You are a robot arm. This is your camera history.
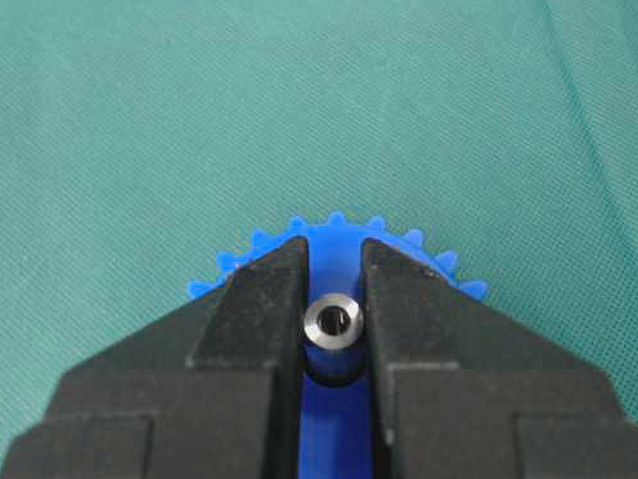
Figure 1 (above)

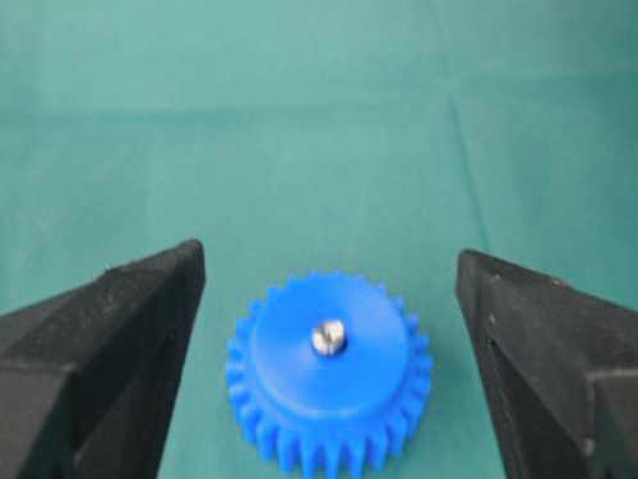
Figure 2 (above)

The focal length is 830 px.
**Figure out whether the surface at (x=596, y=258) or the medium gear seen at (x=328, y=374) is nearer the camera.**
the medium gear seen at (x=328, y=374)

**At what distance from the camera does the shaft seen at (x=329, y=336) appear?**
~30.6cm

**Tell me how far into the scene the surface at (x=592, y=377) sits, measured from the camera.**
~9.8cm

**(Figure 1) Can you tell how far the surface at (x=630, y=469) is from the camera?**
~7.9cm

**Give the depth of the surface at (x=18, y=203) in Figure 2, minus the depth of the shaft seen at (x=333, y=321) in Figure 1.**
26.2cm

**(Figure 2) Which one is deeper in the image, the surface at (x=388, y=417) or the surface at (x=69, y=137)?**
the surface at (x=69, y=137)

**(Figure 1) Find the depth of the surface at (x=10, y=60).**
~25.9cm

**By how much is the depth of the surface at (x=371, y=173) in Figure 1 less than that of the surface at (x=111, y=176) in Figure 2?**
17.1cm

